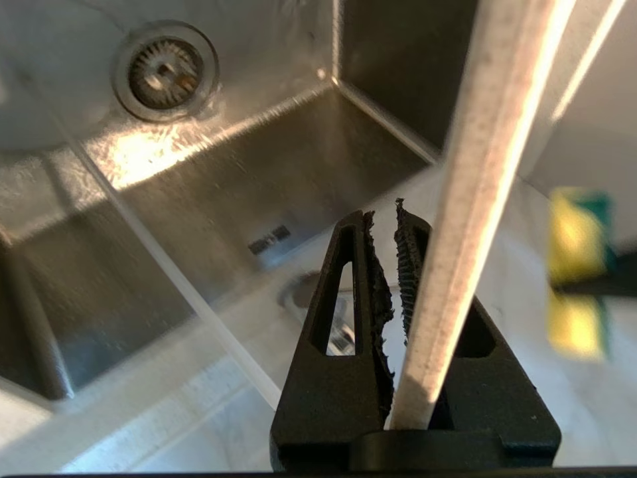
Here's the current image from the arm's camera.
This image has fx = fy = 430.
the spot at (x=200, y=206) farther than the spot at (x=74, y=432) by: 103 mm
depth reading for the spot at (x=569, y=387): 497 mm
the steel sink at (x=290, y=166) → the spot at (x=28, y=79) length: 277 mm
depth reading for the steel sink at (x=290, y=166): 555 mm
the spot at (x=574, y=417) depth (from camera): 478 mm
the spot at (x=171, y=266) distance to camera: 477 mm
